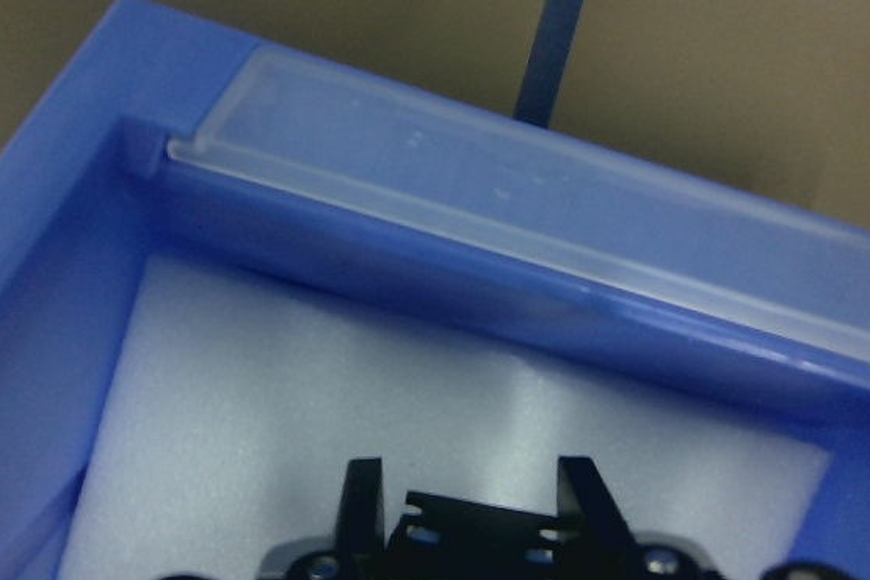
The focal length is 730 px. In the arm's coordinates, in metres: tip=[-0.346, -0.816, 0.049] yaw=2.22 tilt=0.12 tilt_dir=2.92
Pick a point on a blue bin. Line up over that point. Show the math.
Blue bin: pixel (187, 135)
Where the gripper would land: (469, 500)
Gap right in the image ≈ -0.053 m
Gap up in the image ≈ 0.078 m
Image right, in the arm's axes = (cos(yaw), sin(yaw)) = (cos(2.22), sin(2.22)) = (-0.605, 0.797)
Image up, in the arm's axes = (-sin(yaw), cos(yaw)) = (-0.797, -0.605)
Move = gap right × image right + gap up × image up = -0.053 × (-0.605, 0.797) + 0.078 × (-0.797, -0.605) = (-0.030, -0.089) m
New position = tip + move = (-0.346, -0.816) + (-0.030, -0.089) = (-0.376, -0.905) m
Distance to move = √((-0.030)² + (-0.089)²) = 0.094 m
Already lined up (within 0.02 m)? 0.094 ≥ 0.02, so no
